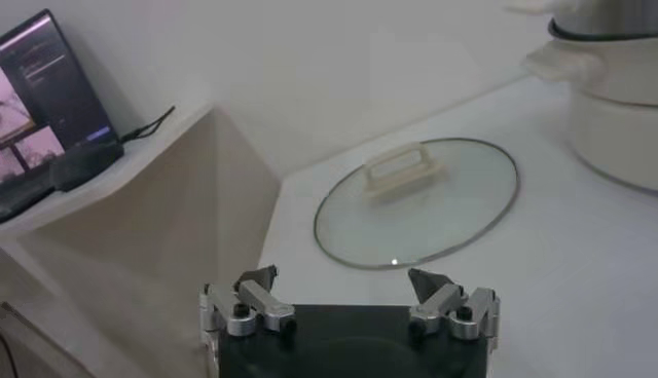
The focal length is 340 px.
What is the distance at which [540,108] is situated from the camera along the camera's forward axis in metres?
0.505

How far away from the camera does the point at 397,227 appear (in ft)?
1.355

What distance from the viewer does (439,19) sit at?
1.890 ft

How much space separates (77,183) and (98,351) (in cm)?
68.3

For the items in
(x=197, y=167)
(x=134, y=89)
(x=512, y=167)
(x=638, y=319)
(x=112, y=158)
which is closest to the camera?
(x=638, y=319)

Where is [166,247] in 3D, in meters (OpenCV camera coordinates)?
(-0.408, 0.139, 0.835)

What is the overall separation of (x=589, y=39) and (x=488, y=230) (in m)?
0.188

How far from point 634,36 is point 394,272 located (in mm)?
276

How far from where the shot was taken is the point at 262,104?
655 mm

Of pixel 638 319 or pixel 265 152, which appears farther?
pixel 265 152

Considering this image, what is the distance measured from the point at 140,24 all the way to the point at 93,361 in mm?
811

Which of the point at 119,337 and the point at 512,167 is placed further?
the point at 119,337

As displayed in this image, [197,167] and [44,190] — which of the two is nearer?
[44,190]

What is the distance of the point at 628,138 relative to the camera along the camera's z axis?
0.292 meters

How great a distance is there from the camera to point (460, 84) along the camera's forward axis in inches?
24.79

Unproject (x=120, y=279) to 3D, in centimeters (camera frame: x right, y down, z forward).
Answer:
(-55.7, 23.6, 89.1)

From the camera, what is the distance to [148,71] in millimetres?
627

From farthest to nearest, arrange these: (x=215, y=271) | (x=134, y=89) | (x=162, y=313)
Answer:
(x=162, y=313), (x=215, y=271), (x=134, y=89)

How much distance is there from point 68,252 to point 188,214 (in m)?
0.356

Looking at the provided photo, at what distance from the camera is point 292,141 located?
692 millimetres

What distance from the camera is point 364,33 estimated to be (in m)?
0.590

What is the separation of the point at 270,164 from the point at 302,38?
0.851ft

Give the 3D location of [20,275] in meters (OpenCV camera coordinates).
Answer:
(-0.648, 0.177, 0.699)
